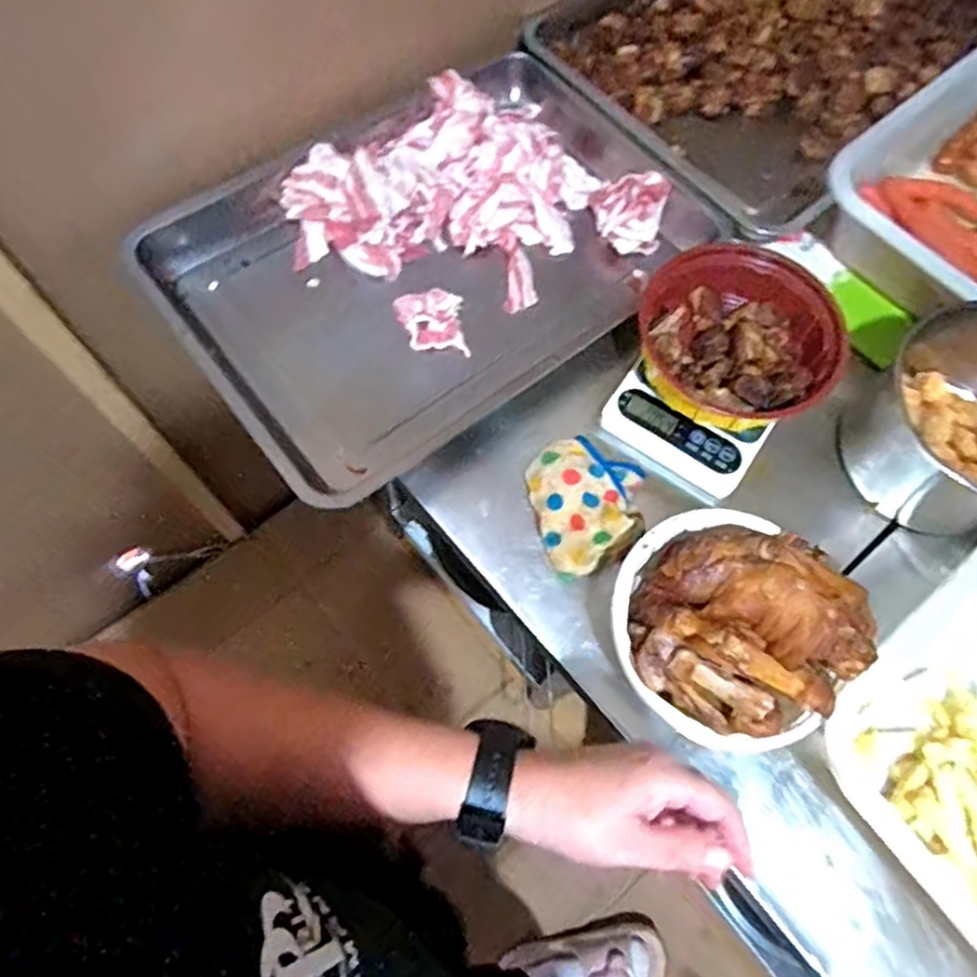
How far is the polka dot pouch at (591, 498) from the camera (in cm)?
58.0
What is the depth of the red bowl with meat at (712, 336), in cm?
61.1
